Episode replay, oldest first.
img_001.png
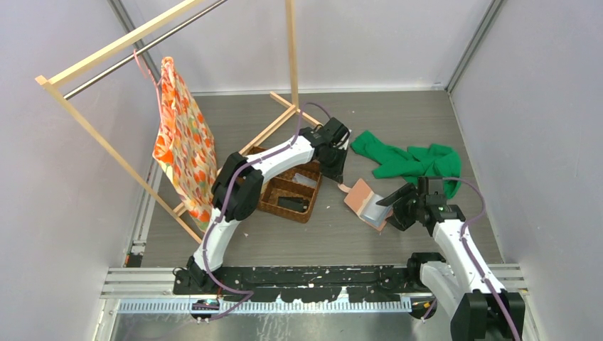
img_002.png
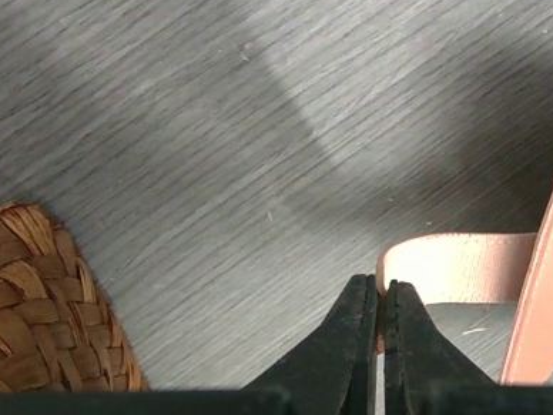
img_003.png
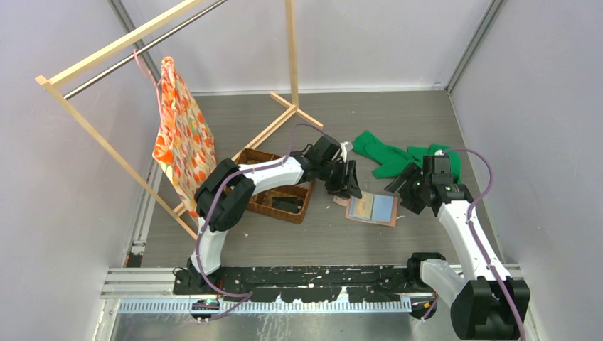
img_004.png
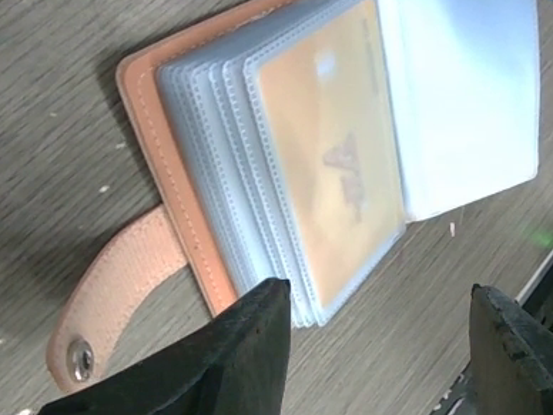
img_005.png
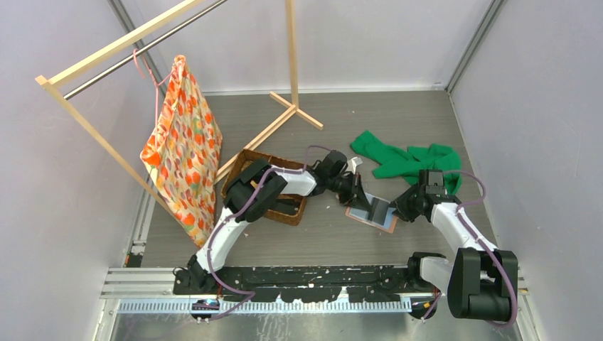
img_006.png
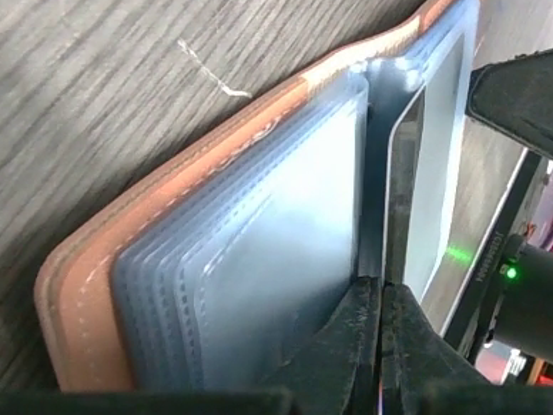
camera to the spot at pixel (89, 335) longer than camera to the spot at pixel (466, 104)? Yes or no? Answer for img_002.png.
no
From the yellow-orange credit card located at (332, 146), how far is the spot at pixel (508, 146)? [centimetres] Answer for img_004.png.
9.5 cm
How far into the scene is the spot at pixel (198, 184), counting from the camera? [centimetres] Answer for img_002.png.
17.1 cm
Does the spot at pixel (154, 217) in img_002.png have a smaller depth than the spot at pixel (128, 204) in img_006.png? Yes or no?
no
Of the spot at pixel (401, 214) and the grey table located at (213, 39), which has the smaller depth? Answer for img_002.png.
the grey table located at (213, 39)
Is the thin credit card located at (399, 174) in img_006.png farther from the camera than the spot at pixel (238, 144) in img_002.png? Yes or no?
no
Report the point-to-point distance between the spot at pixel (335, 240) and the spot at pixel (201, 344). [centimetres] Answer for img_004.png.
9.7 cm
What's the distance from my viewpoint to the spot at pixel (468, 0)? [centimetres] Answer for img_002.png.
16.4 cm
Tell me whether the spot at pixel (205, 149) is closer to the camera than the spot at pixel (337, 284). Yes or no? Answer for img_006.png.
yes
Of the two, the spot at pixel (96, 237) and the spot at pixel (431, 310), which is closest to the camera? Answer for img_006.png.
the spot at pixel (96, 237)
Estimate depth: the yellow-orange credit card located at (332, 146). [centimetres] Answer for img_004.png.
18.3 cm
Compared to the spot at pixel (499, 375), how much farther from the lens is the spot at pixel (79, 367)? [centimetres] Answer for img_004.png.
6.6 cm
